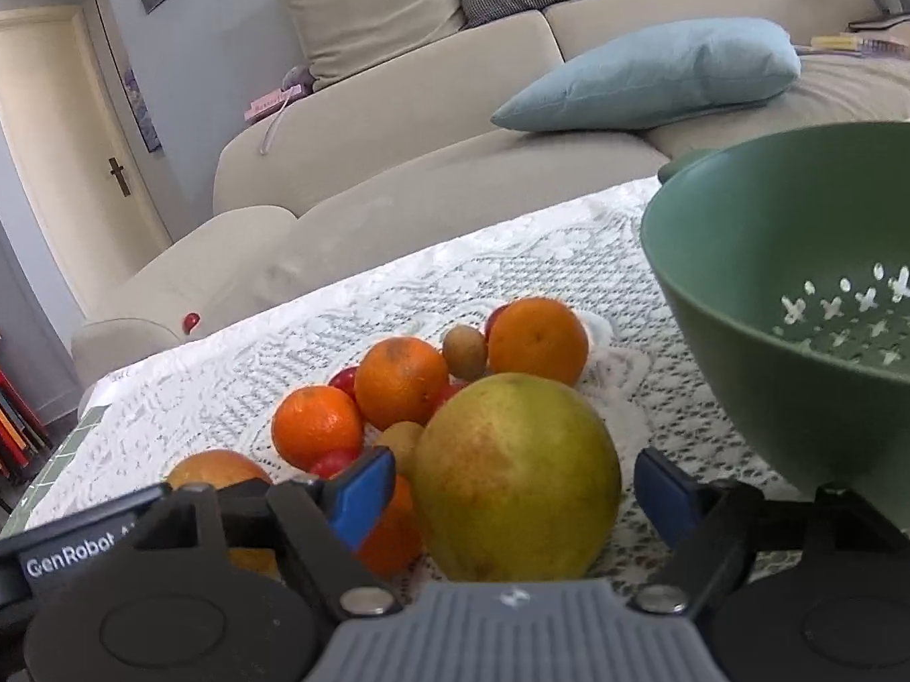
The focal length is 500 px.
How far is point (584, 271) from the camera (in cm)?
33.0
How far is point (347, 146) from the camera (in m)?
1.113
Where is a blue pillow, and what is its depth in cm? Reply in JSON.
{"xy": [662, 74], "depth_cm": 57.7}
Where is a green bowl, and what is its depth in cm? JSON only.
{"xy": [859, 286], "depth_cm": 20.7}
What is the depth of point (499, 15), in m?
1.063
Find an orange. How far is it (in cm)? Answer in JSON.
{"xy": [401, 376], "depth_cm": 22.0}
